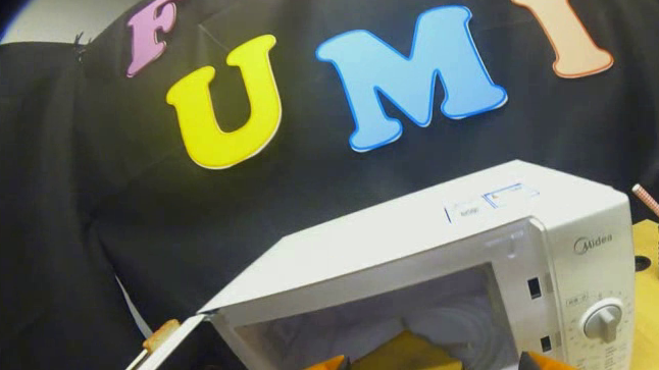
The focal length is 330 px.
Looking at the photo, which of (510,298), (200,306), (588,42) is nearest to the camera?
(510,298)

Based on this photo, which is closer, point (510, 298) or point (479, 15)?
point (510, 298)

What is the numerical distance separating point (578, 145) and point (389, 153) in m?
0.405

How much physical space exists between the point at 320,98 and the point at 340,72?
7.5 centimetres

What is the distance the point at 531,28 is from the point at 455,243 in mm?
671

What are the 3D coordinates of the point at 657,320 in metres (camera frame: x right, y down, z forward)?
(0.397, 0.187, 0.229)

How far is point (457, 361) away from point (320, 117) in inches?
23.25

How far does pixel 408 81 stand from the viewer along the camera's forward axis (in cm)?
65.2

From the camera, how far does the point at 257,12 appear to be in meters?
0.760

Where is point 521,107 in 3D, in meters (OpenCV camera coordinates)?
(0.376, -0.198, 0.588)

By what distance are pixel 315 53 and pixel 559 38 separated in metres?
0.542

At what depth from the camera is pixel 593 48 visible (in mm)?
521

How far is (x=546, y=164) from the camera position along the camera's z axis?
22.77 inches

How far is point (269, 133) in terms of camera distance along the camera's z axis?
0.745 metres

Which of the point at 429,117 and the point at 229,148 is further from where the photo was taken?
the point at 229,148

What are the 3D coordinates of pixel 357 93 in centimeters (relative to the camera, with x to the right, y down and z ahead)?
(4.8, -22.2, 68.4)

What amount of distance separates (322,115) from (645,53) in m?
0.766

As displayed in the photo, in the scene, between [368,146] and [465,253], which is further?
[368,146]

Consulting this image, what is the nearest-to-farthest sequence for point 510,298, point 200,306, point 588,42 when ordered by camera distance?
1. point 510,298
2. point 588,42
3. point 200,306

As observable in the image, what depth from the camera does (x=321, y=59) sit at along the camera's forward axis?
70.4 cm

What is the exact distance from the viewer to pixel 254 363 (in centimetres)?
28.1

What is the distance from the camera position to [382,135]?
675 millimetres

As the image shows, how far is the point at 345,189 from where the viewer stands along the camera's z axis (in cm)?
70.3
